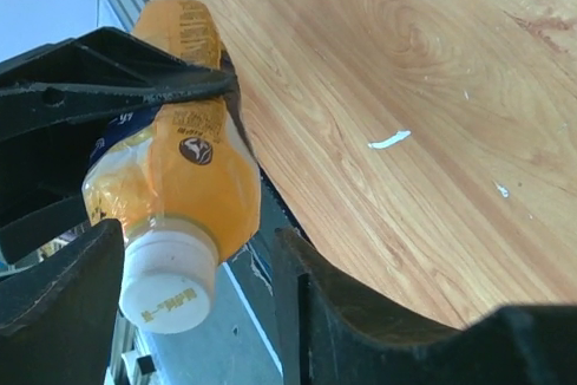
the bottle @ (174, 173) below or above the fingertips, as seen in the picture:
above
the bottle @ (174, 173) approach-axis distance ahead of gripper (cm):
2.9
